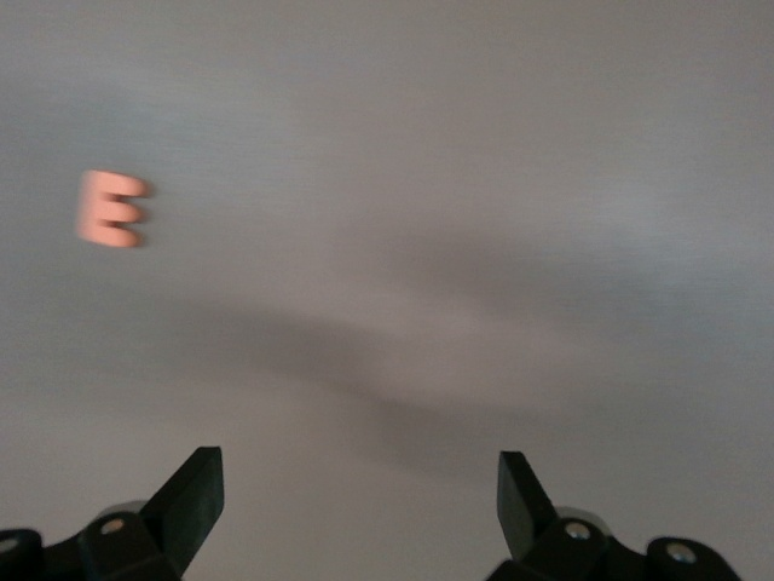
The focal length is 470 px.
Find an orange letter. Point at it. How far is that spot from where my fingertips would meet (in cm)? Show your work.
Where the fingertips would meet: pixel (361, 473), depth: about 16.4 cm
Orange letter: pixel (103, 208), depth: about 20.9 cm
Forward = object depth - fingertip depth = 20.9 - 16.4 = 4.5 cm
Right of the fingertips: about -11.9 cm
Down from the fingertips: about -10.1 cm
Total distance = sqrt(forward^2 + right^2 + down^2) = sqrt(4.5^2 + (-11.9)^2 + (-10.1)^2) = 16.2 cm
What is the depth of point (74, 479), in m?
0.237
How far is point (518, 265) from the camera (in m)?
0.218
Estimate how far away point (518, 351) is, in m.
0.225
